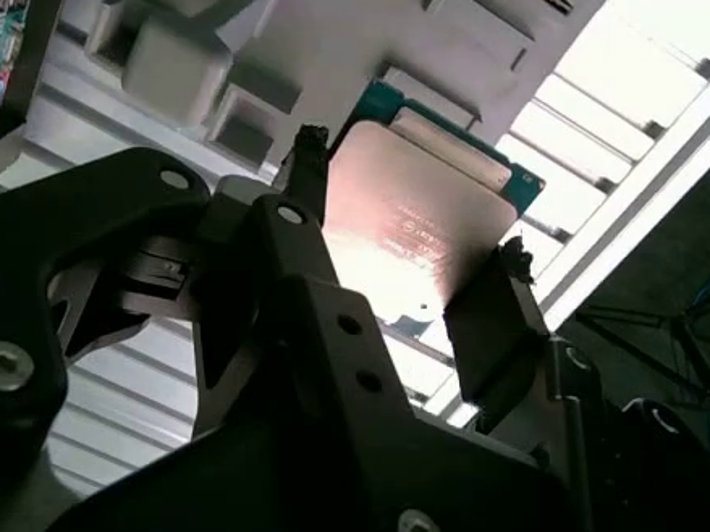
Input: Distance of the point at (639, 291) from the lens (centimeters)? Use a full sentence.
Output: The range from the camera to the point at (639, 291) is 137.0 centimeters.
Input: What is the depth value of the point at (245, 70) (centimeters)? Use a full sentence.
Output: The range from the camera to the point at (245, 70) is 34.5 centimeters.
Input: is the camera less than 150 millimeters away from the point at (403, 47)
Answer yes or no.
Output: no
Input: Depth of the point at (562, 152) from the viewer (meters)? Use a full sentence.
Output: The point at (562, 152) lies at roughly 0.368 meters from the camera.
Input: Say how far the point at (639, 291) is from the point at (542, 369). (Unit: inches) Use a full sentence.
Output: Between the point at (639, 291) and the point at (542, 369), the distance is 54.3 inches.
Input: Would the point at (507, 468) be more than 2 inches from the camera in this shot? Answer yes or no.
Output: yes
